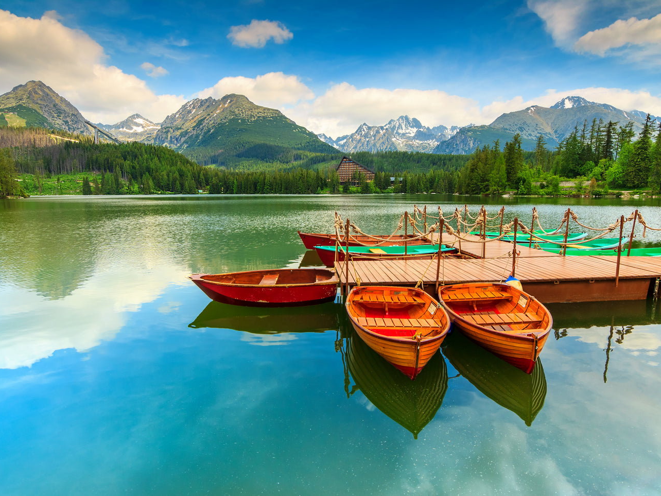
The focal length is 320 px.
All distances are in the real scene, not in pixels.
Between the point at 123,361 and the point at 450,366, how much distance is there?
10043 mm

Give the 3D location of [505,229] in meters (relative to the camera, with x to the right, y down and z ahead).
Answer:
(14.24, -1.50, 26.05)

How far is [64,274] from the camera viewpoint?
785 inches

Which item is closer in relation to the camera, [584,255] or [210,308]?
[210,308]

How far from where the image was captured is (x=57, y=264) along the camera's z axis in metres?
22.5

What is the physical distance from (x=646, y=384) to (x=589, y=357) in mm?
1570

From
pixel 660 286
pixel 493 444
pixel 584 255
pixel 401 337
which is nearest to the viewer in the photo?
pixel 493 444

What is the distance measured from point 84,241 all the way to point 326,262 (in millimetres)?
25654

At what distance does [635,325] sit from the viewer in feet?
40.1

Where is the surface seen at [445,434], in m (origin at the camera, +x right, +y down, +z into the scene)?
(2.41, 3.94, 6.77)

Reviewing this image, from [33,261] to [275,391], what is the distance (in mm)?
24585

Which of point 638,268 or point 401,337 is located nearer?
point 401,337

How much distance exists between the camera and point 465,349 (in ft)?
34.9

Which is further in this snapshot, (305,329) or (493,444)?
(305,329)

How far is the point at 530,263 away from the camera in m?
16.6

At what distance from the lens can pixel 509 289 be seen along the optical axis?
38.9ft

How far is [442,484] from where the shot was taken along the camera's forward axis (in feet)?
18.3

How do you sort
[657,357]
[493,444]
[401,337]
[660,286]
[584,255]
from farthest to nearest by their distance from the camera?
1. [584,255]
2. [660,286]
3. [657,357]
4. [401,337]
5. [493,444]

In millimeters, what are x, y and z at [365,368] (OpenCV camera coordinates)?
(1035, 3583, 9562)

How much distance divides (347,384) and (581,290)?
1201 cm

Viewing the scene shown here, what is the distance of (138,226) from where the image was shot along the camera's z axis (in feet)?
139

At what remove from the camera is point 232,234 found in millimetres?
36176

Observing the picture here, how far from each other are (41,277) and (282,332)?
17072mm
